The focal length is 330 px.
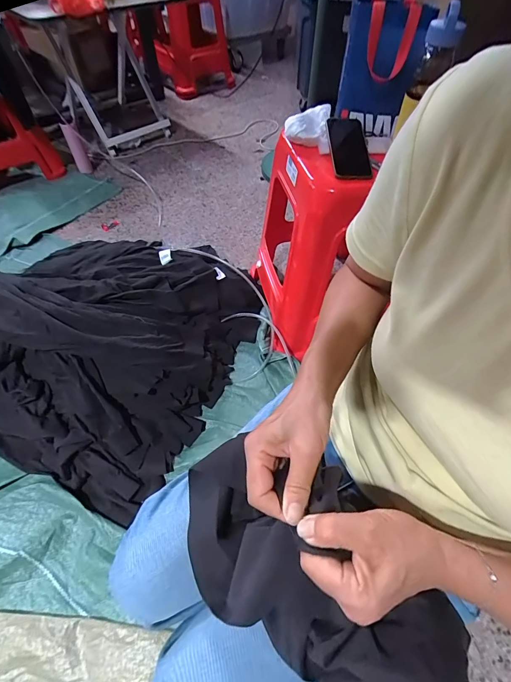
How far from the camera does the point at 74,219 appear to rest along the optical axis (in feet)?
4.170

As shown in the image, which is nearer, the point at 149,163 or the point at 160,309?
the point at 160,309

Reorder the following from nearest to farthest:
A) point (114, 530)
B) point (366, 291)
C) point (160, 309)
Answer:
point (366, 291) → point (114, 530) → point (160, 309)

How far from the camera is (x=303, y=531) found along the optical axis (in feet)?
0.831

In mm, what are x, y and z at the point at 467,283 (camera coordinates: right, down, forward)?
(143, -39, 213)

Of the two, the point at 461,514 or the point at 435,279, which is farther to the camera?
the point at 461,514

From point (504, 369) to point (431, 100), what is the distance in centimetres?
18.1

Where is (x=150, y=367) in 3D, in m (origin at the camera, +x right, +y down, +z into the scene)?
(-0.234, 0.058, 0.756)

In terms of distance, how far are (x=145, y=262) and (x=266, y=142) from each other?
1157mm

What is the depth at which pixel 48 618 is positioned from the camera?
63.8 cm

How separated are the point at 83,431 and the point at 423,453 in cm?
69.7

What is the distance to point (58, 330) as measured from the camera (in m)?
0.702

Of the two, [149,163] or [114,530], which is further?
[149,163]

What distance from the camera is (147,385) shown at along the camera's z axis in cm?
76.4

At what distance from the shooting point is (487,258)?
0.198 m

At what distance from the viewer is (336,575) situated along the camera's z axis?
0.763ft

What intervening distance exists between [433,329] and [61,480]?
84.4cm

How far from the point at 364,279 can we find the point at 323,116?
51.1 cm

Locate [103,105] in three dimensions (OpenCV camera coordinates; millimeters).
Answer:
(-779, -1222, 1727)

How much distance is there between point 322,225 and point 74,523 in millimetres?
821

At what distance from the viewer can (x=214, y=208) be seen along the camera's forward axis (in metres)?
1.357

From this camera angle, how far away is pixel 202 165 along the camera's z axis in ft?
5.002

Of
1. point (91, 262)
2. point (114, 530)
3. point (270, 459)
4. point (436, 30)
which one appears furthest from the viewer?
point (91, 262)
